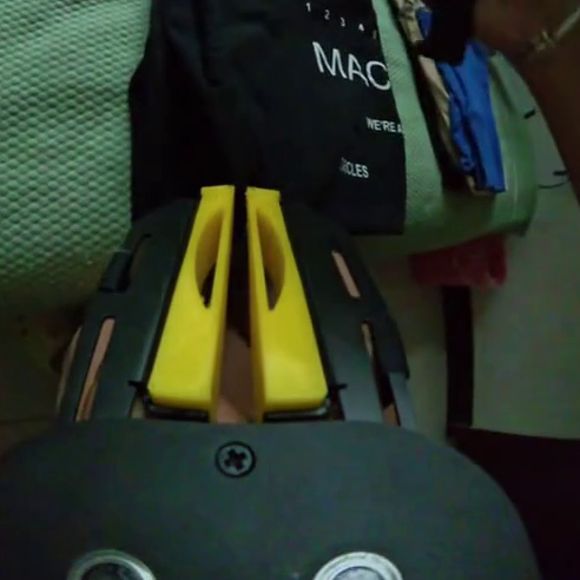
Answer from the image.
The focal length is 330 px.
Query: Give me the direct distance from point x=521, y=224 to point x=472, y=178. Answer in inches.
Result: 32.5
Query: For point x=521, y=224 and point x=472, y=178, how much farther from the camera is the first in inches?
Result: 23.2
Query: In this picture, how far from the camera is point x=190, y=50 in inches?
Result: 10.7
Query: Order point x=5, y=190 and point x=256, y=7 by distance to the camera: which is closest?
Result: point x=5, y=190
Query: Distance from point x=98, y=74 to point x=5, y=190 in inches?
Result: 5.4
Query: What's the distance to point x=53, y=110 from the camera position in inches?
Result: 8.2
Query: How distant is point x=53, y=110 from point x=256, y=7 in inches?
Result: 11.0
